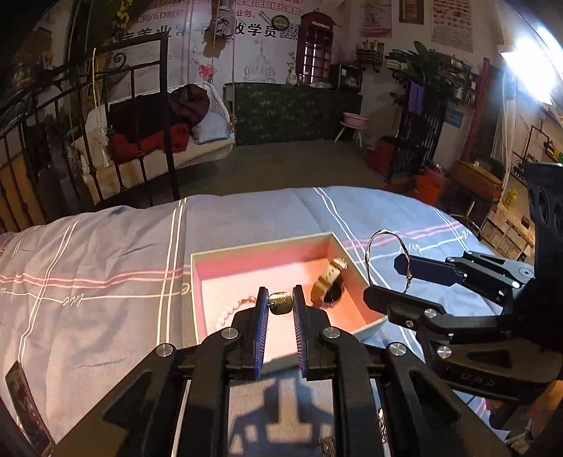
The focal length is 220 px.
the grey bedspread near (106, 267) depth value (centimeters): 28.7
